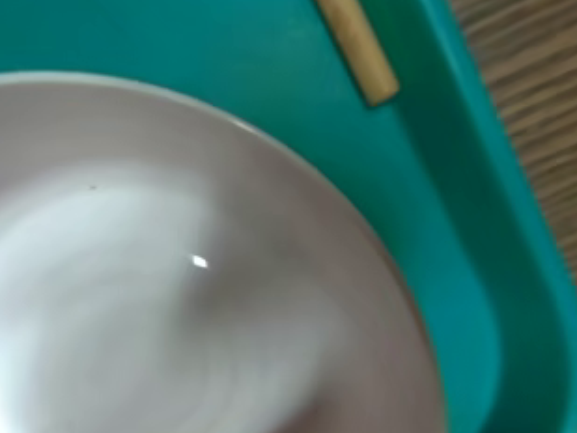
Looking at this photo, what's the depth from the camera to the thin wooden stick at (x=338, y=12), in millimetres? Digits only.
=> 131
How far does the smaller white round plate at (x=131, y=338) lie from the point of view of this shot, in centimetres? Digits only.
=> 13.7
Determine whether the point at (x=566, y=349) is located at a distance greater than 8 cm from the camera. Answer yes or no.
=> yes
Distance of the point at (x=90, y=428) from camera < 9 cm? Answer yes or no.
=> no
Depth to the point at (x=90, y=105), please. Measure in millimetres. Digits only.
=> 94
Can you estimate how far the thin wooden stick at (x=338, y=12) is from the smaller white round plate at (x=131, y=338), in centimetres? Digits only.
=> 8.4
